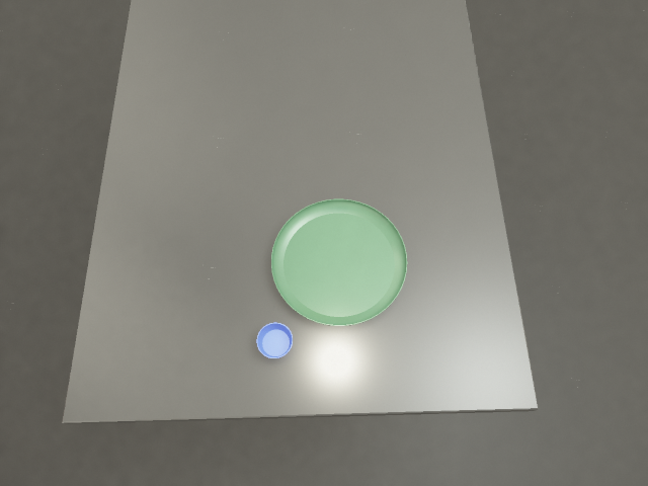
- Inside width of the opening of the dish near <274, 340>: 55 mm
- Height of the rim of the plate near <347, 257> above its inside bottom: 17 mm
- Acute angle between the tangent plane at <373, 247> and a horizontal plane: 0 deg
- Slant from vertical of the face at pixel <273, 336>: 89 deg
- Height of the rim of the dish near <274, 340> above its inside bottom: 19 mm
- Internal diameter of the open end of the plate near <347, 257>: 229 mm
